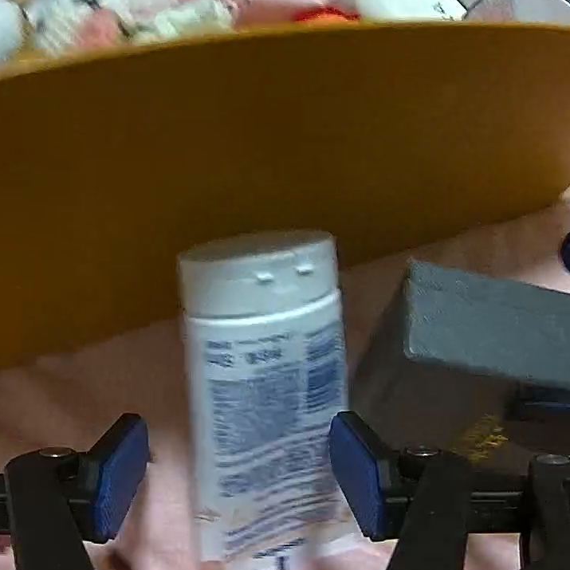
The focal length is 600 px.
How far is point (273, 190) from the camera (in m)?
0.147
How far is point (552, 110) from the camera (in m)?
0.167
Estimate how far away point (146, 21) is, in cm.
15.0
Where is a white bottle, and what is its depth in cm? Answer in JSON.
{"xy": [259, 297], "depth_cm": 14.1}
